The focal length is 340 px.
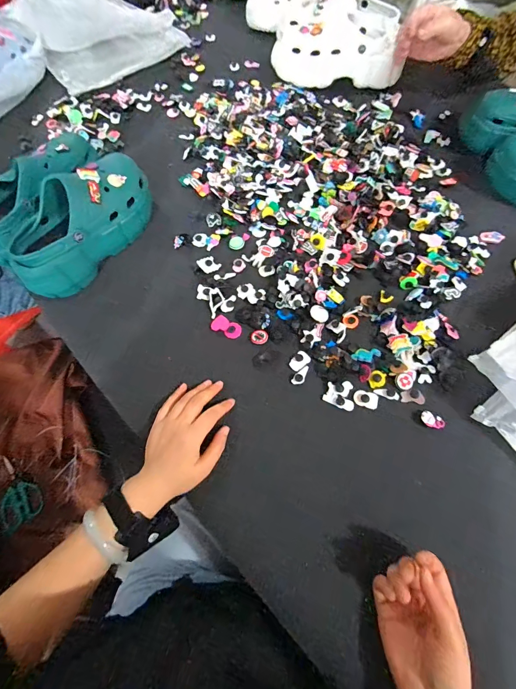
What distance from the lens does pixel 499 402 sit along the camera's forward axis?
432 millimetres

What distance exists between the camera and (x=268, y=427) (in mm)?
460

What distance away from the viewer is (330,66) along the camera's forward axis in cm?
68.0

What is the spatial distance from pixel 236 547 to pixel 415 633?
8.08 inches

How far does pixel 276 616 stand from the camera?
38.6 cm

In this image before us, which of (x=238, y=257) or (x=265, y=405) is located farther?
(x=238, y=257)

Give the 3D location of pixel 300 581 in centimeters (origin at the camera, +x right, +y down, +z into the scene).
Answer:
(5.0, 27.5, 39.7)

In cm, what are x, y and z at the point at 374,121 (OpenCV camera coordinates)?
(23.3, -44.7, 66.0)

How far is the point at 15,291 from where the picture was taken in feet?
2.766

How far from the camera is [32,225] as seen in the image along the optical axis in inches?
20.12

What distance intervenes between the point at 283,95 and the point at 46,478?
944 mm

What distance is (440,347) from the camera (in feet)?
1.529

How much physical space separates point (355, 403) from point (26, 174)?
1.963ft

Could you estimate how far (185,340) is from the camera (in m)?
0.509

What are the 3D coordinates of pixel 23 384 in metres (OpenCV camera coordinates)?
(-0.579, 0.097, 0.836)

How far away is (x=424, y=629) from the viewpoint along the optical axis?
1.052 feet

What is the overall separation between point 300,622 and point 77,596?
0.784 ft

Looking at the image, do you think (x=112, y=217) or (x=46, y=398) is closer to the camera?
(x=112, y=217)

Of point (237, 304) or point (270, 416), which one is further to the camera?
point (237, 304)

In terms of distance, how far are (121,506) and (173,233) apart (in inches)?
16.74

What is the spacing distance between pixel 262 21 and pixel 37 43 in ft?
1.754

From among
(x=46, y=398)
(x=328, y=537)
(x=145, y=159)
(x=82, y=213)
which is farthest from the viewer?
(x=46, y=398)

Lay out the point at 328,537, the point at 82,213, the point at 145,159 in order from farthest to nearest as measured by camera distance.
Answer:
the point at 145,159 → the point at 82,213 → the point at 328,537
